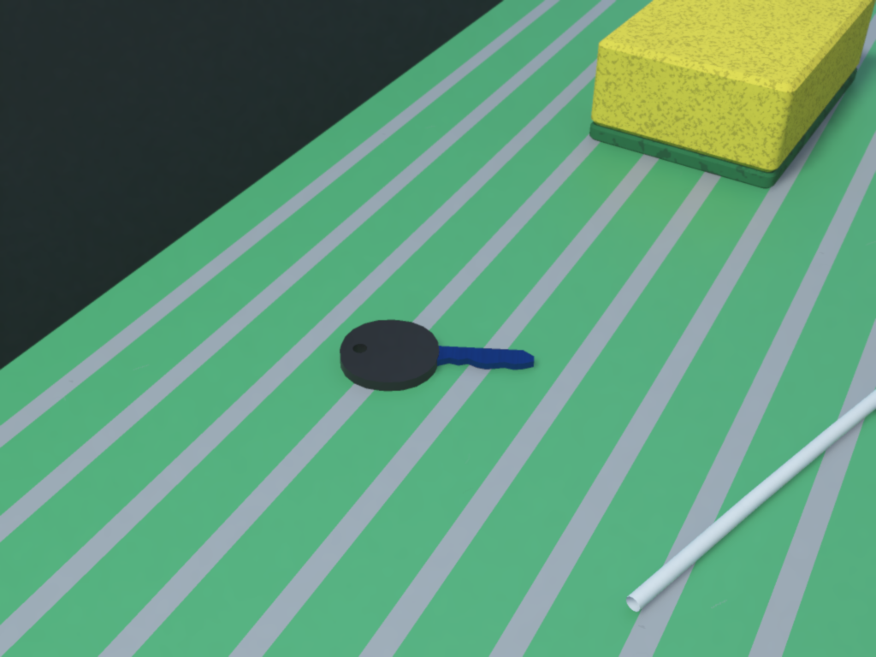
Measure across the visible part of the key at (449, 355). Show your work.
Physical size ~ 5.3 cm
Edges: (340, 355), (533, 355)
Apparent size = 533 - 340 = 193 px
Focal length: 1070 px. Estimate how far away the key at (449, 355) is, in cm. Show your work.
Depth = focal length * physical size / apparent size = 1070 * 5.3 / 193 = 29.4 cm
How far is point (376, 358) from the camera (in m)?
0.290
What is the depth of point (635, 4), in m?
0.502
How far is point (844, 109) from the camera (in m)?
0.417
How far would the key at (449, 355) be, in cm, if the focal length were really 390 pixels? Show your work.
Depth = focal length * physical size / apparent size = 390 * 5.3 / 193 = 10.7 cm
